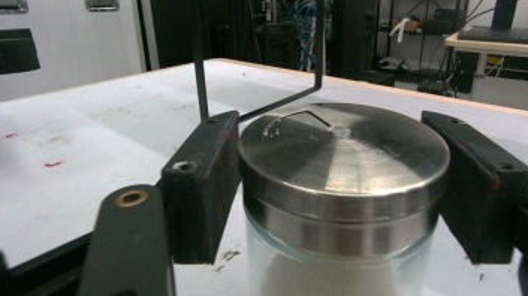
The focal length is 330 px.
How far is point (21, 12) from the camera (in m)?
1.42
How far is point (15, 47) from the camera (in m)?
0.23
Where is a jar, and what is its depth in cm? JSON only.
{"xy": [344, 163], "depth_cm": 5.8}
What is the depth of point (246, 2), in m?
1.36
